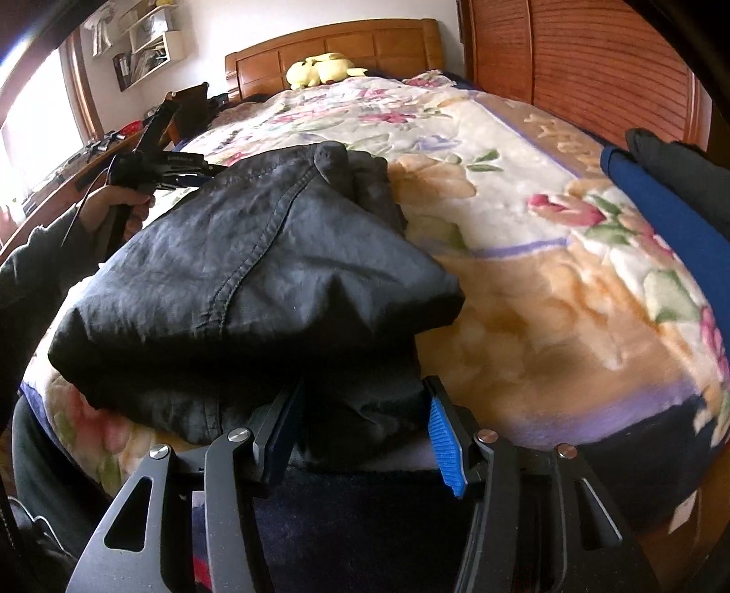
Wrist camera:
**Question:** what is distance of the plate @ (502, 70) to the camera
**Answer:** I don't see the plate anywhere in the frame.

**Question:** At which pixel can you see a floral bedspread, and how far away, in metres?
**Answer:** (525, 283), 0.178m

